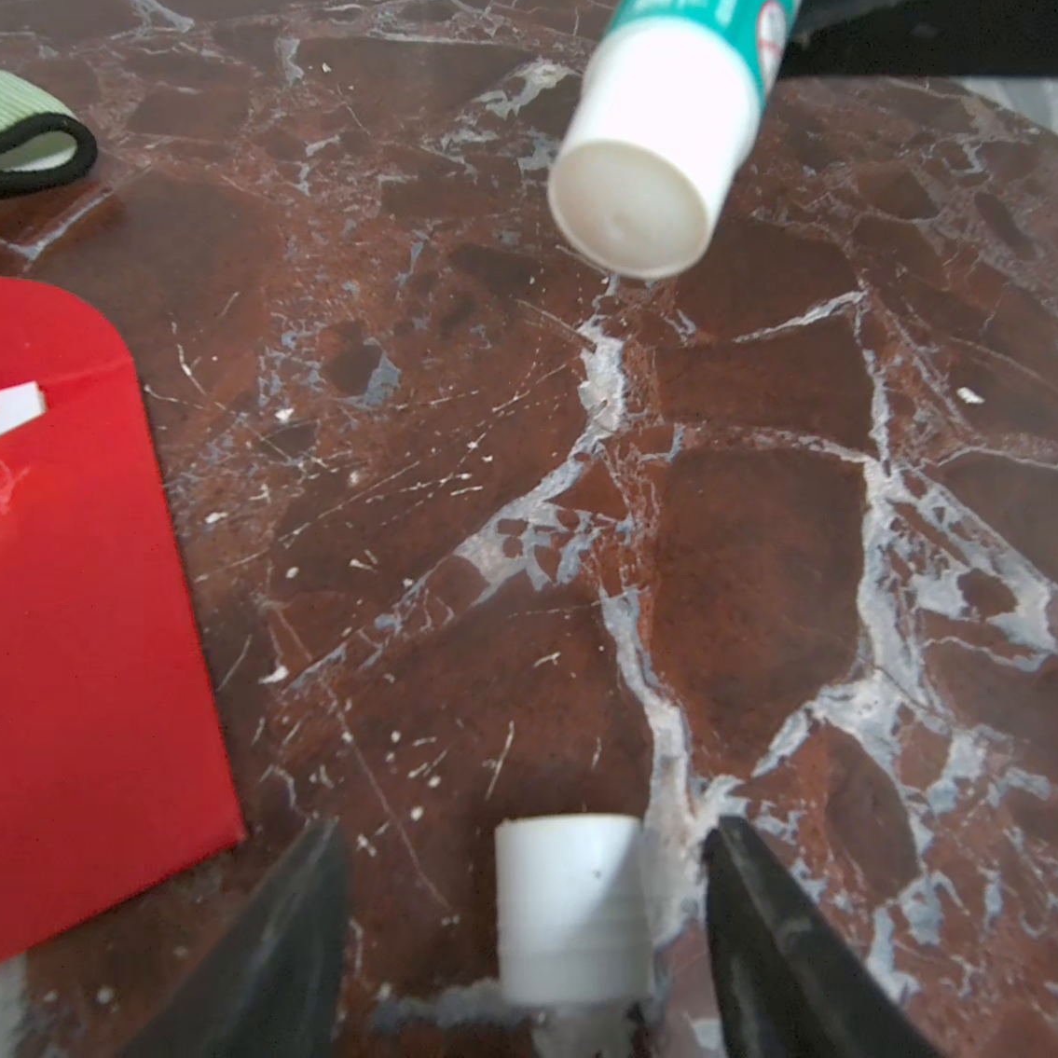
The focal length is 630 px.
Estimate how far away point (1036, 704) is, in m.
0.14
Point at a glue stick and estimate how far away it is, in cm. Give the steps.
Location: (683, 85)
Edges: (588, 65), (760, 125)
Size in pixels = √((760 − 588)² + (125 − 65)²) = 182 px
True size ≈ 2.2 cm
Depth = focal length × true size / size in pixels = 630 × 2.2 / 182 = 7.6 cm
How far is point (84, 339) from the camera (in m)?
0.15
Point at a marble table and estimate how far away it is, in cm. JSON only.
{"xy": [799, 569], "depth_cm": 15.3}
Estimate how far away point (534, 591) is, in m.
0.14
